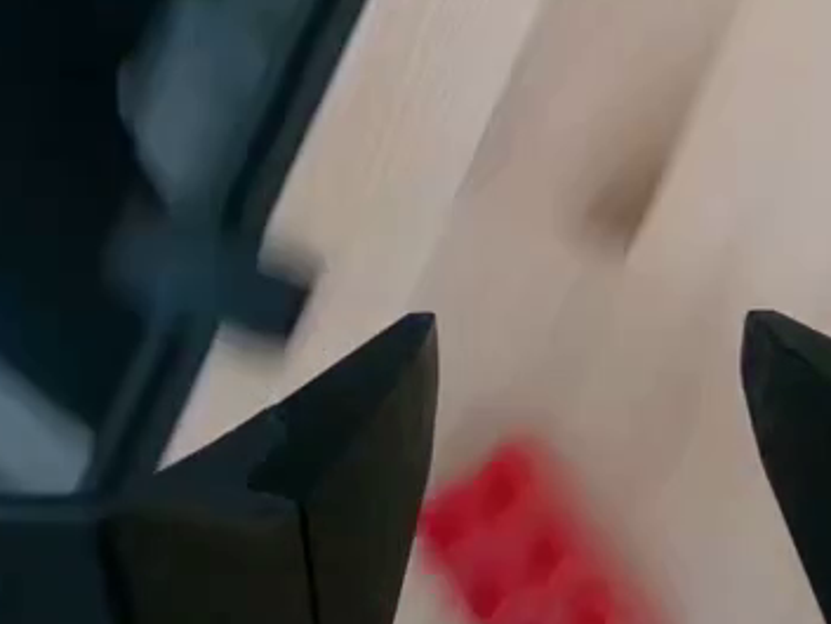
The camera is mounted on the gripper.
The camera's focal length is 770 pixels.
- would 2.3 inches of forward travel leave the gripper short of the red block at (514, 552)
- No
- Which way is the red block at (514, 552) from the fingertips, left or right, and how far? (Unit: inches) Answer in a sentence.
- The arm's lateral step to align the jaws with the red block at (514, 552) is 0.4 inches left.
